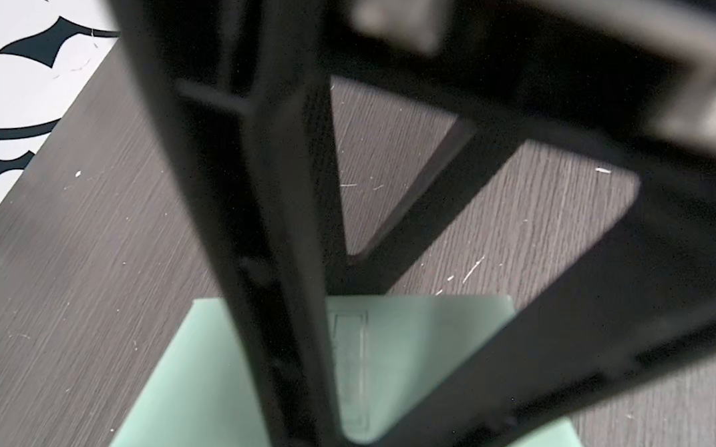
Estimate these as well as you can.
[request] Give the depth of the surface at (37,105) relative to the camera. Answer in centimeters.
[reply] 58.5 centimeters
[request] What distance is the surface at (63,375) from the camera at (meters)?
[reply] 0.340 meters
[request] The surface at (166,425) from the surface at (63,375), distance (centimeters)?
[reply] 34.7 centimeters
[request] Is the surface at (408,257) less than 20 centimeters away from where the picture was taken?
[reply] Yep
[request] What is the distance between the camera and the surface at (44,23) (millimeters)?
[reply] 593 millimeters
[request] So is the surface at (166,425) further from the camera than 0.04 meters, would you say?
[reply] Yep
